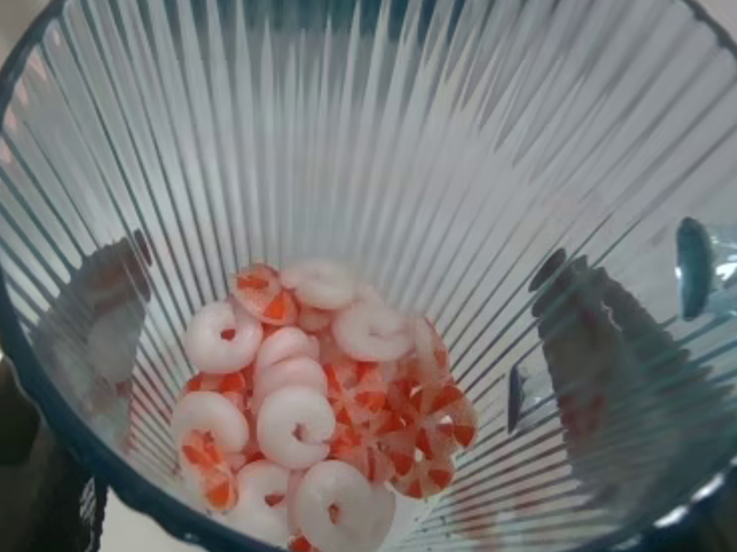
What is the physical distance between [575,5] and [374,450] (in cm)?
9.0

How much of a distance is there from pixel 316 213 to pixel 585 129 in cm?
5.8

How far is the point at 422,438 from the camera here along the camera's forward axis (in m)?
0.138

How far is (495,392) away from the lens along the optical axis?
138mm

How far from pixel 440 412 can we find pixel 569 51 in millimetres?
74

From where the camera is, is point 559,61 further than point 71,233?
Yes

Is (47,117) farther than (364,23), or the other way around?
(364,23)

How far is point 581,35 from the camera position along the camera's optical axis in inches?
4.66

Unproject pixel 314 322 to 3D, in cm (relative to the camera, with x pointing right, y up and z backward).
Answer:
(-1.2, -1.0, -14.1)

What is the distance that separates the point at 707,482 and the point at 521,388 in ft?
0.187

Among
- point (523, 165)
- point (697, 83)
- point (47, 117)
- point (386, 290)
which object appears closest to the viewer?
point (47, 117)

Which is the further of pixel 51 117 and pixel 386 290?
pixel 386 290

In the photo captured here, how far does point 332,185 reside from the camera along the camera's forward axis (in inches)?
5.76

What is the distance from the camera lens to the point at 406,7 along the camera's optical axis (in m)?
0.125

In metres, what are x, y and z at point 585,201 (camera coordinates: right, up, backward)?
(0.039, 0.013, -0.125)

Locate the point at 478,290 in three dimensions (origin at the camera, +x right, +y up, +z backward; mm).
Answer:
(23, -3, -143)

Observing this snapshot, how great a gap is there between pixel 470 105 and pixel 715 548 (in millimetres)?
87

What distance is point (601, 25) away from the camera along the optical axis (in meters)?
0.116

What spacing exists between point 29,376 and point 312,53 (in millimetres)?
85

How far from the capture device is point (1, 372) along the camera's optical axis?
8.3 cm

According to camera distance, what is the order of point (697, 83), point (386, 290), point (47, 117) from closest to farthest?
point (47, 117) < point (697, 83) < point (386, 290)

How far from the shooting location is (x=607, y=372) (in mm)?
112

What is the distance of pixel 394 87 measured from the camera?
0.135 metres
